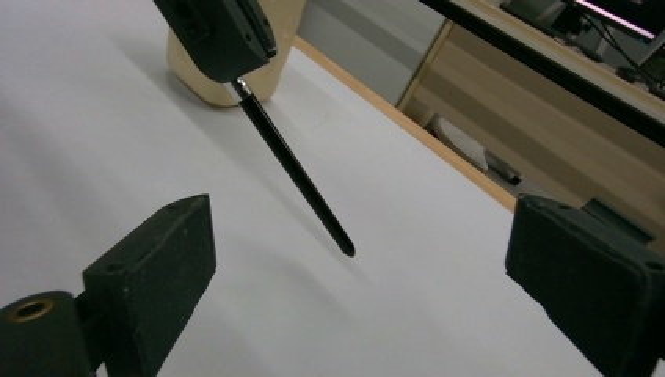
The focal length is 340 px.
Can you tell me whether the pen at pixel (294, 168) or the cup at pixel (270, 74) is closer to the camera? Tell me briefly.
The pen, by the look of it.

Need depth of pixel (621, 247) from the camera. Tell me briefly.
Maybe 6.6 cm.

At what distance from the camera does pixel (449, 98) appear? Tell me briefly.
About 137.3 cm from the camera.

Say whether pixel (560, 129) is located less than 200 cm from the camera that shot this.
yes

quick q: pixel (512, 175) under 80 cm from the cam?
no

